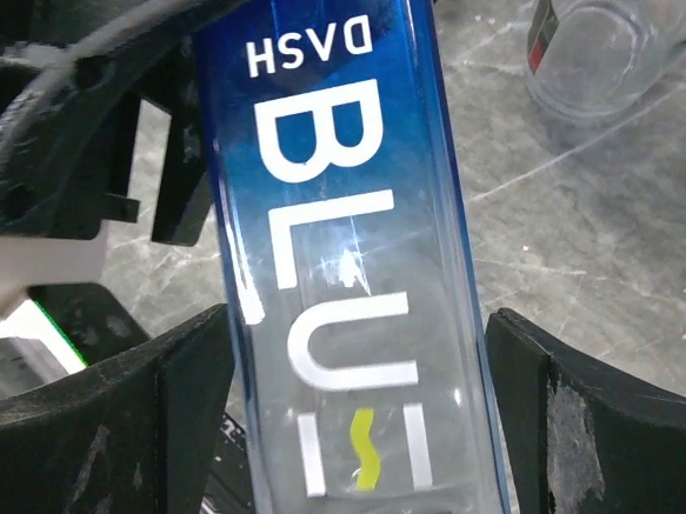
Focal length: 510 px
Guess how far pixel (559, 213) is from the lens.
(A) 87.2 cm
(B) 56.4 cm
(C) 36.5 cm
(C)
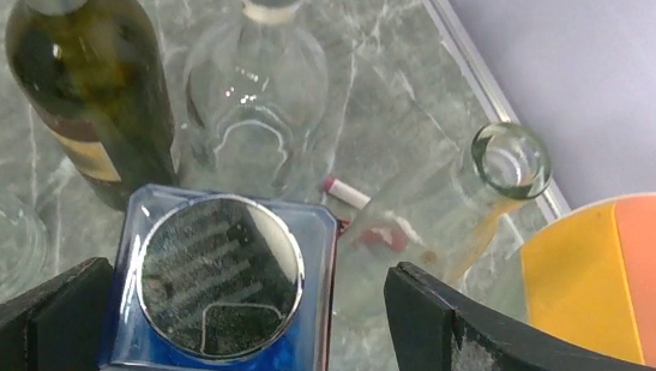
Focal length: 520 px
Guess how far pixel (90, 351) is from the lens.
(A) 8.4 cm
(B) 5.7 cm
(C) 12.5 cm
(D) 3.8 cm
(C)
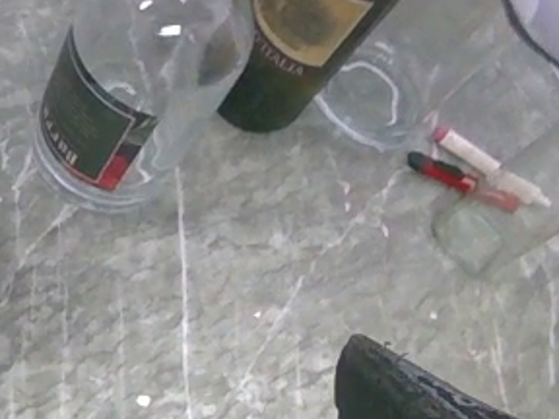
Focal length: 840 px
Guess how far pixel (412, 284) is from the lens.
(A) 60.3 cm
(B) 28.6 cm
(A)
